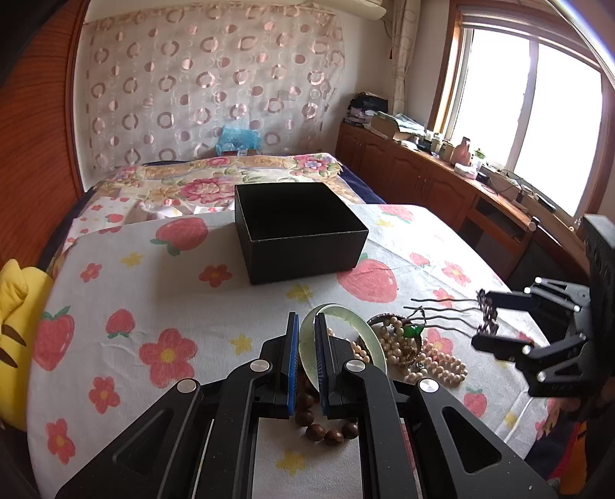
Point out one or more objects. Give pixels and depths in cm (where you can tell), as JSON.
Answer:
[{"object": "pale green jade bangle", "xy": [373, 345]}, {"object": "flowered quilt", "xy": [215, 180], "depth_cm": 106.7}, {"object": "yellow plush", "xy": [15, 326]}, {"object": "open black box", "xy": [300, 230]}, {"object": "purple butterfly hairpin", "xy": [486, 311], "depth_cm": 16.9}, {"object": "brown wooden bead bracelet", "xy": [327, 428]}]

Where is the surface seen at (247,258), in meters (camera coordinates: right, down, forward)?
(-0.061, -0.002, 0.238)

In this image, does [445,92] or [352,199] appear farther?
[445,92]

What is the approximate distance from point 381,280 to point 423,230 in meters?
0.191

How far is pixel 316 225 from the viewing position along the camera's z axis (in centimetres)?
33.4

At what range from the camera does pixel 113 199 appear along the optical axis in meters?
0.748

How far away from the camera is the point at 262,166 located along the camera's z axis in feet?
4.119

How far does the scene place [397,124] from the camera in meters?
1.440

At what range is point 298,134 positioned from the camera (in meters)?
1.959

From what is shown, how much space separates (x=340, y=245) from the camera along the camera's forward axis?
24.6 cm

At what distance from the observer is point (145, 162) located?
1.553 meters

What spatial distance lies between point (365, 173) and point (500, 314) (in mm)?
1859

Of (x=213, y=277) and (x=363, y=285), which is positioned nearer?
(x=213, y=277)

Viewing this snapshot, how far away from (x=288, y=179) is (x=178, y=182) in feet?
1.882

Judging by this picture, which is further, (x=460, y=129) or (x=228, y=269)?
(x=460, y=129)

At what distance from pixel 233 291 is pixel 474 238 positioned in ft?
5.563

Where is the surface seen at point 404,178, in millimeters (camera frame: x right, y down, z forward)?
(701, -594, 1529)

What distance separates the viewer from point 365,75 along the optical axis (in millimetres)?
1735
